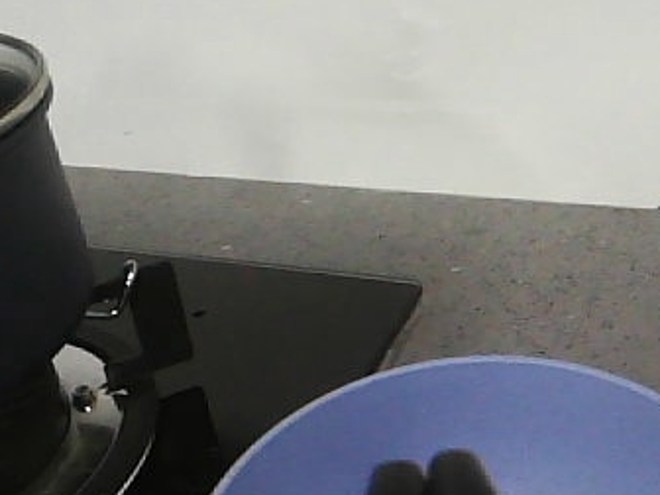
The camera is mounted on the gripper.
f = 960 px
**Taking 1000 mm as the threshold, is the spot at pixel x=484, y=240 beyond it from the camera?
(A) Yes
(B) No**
(B)

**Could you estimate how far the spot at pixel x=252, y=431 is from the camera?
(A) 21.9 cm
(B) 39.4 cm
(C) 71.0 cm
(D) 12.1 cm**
(B)

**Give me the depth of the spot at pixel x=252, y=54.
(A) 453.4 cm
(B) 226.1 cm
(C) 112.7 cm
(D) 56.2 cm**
(D)

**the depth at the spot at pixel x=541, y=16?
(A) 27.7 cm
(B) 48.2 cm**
(B)

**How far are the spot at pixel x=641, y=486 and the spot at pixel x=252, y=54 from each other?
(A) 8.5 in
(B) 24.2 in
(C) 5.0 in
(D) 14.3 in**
(D)

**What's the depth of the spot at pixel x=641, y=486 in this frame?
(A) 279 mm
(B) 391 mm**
(A)

